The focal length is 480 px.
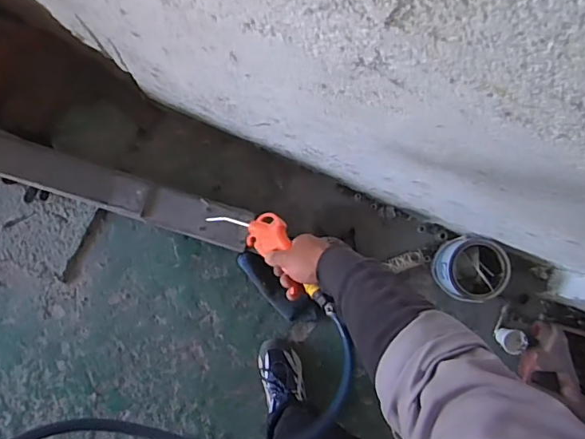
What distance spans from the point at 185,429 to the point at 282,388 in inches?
11.86

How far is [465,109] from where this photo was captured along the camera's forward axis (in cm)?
54.4

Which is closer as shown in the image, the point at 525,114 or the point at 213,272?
the point at 525,114

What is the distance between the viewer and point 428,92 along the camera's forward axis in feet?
1.779

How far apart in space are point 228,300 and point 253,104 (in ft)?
1.962

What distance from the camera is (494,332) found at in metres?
1.336

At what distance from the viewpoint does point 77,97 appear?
1217 millimetres

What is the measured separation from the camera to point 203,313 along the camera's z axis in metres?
1.292

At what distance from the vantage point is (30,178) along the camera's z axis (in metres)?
1.113

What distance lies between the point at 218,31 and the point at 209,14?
4.2 cm

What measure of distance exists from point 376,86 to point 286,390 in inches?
34.60

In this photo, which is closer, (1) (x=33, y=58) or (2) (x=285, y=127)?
(2) (x=285, y=127)

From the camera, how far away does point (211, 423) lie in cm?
129.4

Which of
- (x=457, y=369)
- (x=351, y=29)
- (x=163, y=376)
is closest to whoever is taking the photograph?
(x=457, y=369)

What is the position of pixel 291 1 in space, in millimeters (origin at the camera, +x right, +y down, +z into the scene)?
(-1, -213, 472)

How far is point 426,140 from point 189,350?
34.90 inches

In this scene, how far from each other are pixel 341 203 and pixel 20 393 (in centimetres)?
96.9

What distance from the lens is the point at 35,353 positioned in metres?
1.251

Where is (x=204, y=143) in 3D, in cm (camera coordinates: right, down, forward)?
(-23.4, -20.3, 128.8)

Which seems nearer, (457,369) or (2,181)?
(457,369)

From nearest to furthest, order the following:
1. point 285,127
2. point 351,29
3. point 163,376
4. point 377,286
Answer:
1. point 351,29
2. point 377,286
3. point 285,127
4. point 163,376

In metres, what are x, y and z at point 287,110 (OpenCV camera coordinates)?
(-0.008, -0.191, 0.847)

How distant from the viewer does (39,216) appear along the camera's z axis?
1246 millimetres
